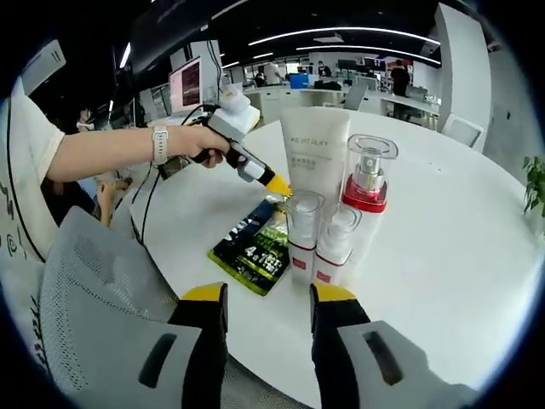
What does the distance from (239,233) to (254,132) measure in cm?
54.6

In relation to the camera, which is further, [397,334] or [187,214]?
[187,214]

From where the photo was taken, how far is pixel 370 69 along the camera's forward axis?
3146mm

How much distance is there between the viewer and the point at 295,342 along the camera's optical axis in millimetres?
151

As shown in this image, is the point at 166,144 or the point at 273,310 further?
the point at 166,144

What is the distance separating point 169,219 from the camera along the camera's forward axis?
0.34 metres

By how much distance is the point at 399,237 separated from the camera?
8.92 inches

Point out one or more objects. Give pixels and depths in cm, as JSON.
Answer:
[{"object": "dark sachet", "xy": [254, 247], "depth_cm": 25.8}, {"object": "pump bottle", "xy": [366, 199], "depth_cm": 12.2}, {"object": "tall white tube", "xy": [313, 175], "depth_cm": 14.3}]

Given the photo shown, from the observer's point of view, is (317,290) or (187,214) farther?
(187,214)

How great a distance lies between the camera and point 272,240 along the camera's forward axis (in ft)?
0.87

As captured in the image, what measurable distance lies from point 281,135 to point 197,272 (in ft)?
1.83

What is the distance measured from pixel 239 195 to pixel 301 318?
26.5 cm

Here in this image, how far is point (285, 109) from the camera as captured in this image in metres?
0.13

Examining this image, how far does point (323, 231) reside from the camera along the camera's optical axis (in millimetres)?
134

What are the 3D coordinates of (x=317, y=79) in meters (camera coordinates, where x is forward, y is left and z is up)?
(2.425, -0.796, 2.109)

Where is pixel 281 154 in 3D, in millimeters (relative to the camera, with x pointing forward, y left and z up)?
(497, -33, 143)

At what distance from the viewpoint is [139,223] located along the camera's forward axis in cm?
35.0

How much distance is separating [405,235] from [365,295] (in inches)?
5.04
